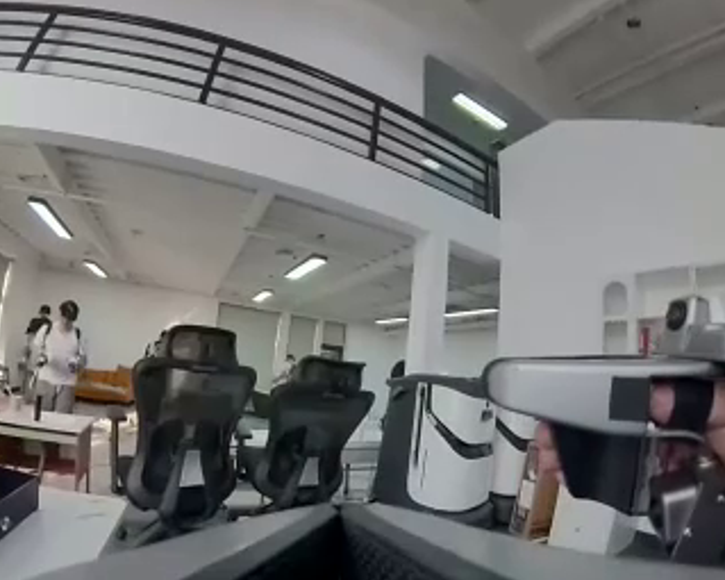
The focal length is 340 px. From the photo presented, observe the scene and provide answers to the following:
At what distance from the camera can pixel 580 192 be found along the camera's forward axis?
2.839 m

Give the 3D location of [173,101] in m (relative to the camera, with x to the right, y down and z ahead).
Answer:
(-1.325, -1.408, 2.164)

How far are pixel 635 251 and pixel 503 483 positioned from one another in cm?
202.7

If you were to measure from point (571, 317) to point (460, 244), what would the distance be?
48.29 inches

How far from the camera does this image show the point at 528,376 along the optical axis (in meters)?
0.160

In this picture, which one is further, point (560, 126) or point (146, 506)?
point (560, 126)

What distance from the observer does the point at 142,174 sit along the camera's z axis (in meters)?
2.778

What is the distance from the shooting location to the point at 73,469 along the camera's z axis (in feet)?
5.229

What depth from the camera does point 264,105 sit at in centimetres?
272.7

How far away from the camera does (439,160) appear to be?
137.36 inches

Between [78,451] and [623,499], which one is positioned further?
[78,451]

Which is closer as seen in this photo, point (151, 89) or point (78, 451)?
point (78, 451)

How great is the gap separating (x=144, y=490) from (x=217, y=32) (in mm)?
3518

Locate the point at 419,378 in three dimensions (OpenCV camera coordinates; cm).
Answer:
(38.8, 59.1, 223.9)

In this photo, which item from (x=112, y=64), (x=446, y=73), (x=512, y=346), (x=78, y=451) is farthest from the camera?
(x=446, y=73)

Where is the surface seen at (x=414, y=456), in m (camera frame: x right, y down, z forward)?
(0.354, 1.074, 2.058)

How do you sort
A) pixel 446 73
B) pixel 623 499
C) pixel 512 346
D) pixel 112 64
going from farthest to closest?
pixel 446 73 → pixel 512 346 → pixel 112 64 → pixel 623 499

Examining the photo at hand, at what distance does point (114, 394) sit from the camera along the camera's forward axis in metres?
5.151

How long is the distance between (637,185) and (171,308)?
271.82 inches

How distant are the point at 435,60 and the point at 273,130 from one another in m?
2.857

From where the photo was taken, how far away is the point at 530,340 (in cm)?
296.1

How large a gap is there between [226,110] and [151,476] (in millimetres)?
2438

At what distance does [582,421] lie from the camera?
139 millimetres
